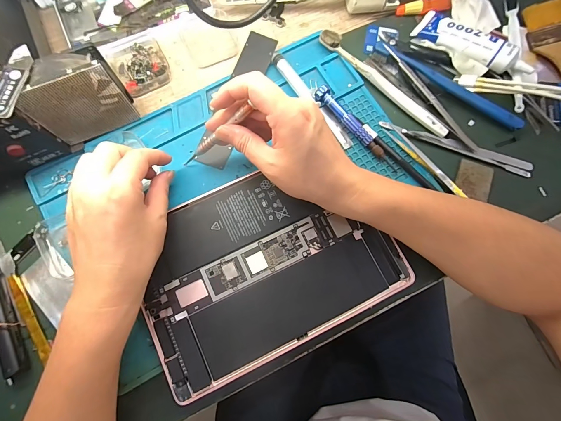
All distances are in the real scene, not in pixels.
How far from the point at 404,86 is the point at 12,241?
1.519ft

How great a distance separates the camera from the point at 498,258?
23.9 centimetres

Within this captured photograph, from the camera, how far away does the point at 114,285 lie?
21.8cm

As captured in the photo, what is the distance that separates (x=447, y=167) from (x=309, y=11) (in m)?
0.26

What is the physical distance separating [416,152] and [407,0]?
201mm

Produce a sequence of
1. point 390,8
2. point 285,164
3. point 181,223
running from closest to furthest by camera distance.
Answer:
1. point 285,164
2. point 181,223
3. point 390,8

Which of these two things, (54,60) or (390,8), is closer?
(54,60)

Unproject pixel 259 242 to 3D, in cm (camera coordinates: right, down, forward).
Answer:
(-2.1, 3.3, 29.4)

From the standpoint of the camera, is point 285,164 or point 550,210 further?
point 550,210

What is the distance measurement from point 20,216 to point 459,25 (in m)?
0.53

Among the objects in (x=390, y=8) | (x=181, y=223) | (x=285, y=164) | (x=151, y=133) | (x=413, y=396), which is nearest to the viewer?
(x=285, y=164)

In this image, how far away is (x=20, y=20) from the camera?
1.085ft

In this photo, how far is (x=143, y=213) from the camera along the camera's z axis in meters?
0.24

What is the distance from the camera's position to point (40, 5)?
35.7 centimetres

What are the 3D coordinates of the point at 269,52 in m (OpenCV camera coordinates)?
(-0.013, -0.184, 0.337)

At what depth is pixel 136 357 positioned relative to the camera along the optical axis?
0.27m

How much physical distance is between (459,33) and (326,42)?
15.4cm

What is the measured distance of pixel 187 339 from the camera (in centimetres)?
27.1

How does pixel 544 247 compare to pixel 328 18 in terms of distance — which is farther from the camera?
pixel 328 18

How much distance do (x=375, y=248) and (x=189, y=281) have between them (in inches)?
7.46

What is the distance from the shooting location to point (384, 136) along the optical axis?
326mm

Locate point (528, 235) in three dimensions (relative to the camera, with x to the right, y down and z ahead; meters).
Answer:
(0.202, 0.021, 0.235)

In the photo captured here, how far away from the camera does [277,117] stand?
22.0cm
